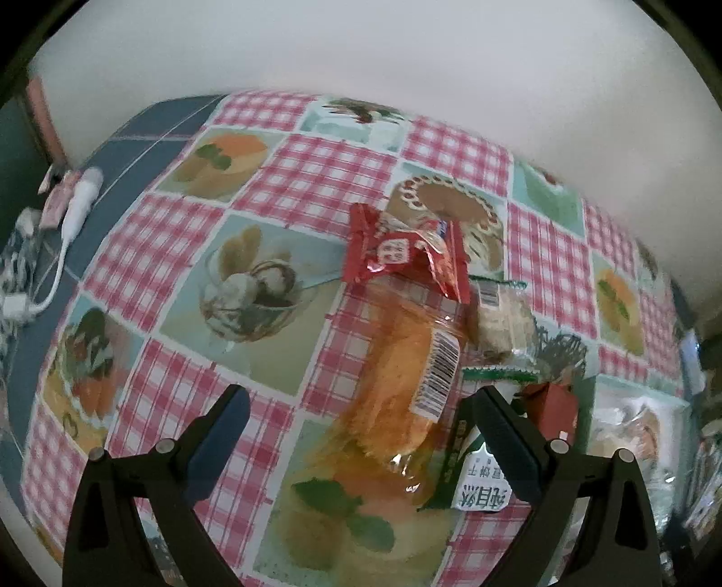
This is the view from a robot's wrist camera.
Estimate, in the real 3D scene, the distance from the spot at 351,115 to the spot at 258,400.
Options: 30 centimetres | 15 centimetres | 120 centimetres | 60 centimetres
30 centimetres

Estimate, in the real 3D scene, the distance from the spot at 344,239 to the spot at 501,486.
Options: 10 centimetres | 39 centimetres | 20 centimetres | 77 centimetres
20 centimetres

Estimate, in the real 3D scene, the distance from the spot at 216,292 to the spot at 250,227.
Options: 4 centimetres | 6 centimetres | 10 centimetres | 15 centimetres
6 centimetres

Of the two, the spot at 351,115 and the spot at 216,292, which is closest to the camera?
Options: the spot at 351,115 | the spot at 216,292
the spot at 216,292

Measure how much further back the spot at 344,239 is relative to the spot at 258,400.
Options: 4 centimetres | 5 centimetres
5 centimetres

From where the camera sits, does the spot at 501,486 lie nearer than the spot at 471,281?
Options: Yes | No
Yes

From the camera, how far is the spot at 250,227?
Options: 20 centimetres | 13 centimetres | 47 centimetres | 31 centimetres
20 centimetres

